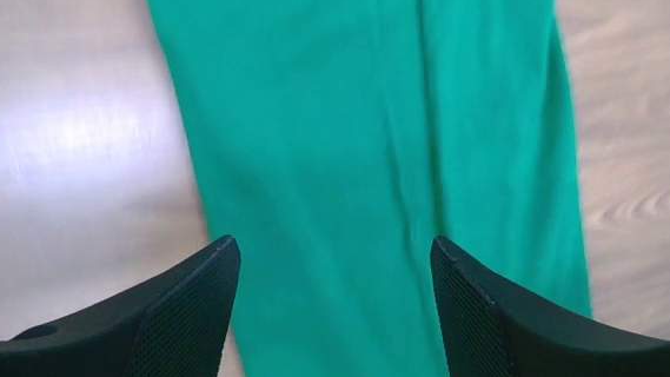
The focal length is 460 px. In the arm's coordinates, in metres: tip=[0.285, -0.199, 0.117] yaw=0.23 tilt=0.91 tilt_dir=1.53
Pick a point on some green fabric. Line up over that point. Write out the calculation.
Green fabric: at (363, 48)
Where the gripper would land: (279, 223)
Error right in the picture ≈ 0.046 m
Error up in the picture ≈ 0.095 m
Picture right, in the arm's axes = (cos(yaw), sin(yaw)) = (cos(0.23), sin(0.23)) = (0.974, 0.228)
Picture up, in the arm's axes = (-sin(yaw), cos(yaw)) = (-0.228, 0.974)
Move = error right · picture right + error up · picture up = 0.046 · (0.974, 0.228) + 0.095 · (-0.228, 0.974) = (0.023, 0.103) m
Goal = tip + move = (0.285, -0.199) + (0.023, 0.103) = (0.308, -0.096) m
Distance to move = √(0.023² + 0.103²) = 0.106 m
Lined up already (within 0.02 m)? 0.106 ≥ 0.02, so no
